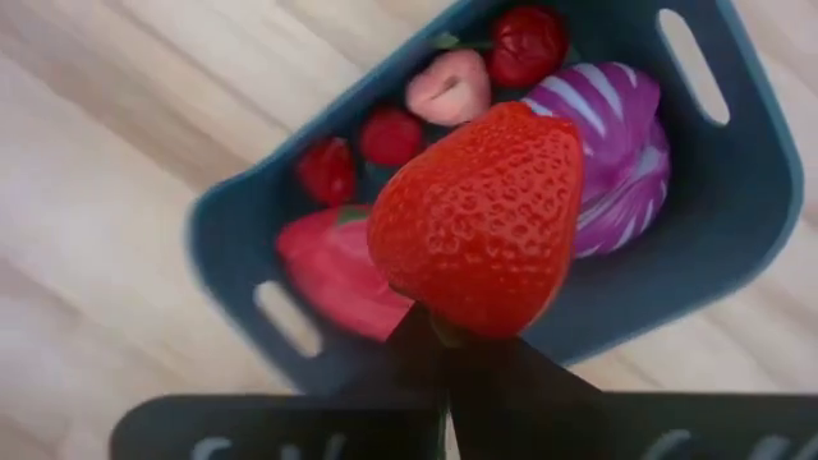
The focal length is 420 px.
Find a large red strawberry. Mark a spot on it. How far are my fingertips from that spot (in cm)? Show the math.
Where the fingertips would meet: pixel (446, 304), depth: about 10.9 cm
Large red strawberry: pixel (479, 219), depth: about 7.6 cm
Ahead = object depth - fingertip depth = 7.6 - 10.9 = -3.3 cm
Right of the fingertips: about 0.3 cm
Down from the fingertips: about -2.1 cm
Straight-line distance = sqrt(ahead^2 + right^2 + down^2) = sqrt((-3.3)^2 + 0.3^2 + (-2.1)^2) = 3.9 cm
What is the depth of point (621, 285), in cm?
13.3
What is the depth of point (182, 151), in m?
0.185
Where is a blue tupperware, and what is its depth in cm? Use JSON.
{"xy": [716, 192], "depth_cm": 11.6}
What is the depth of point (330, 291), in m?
0.144
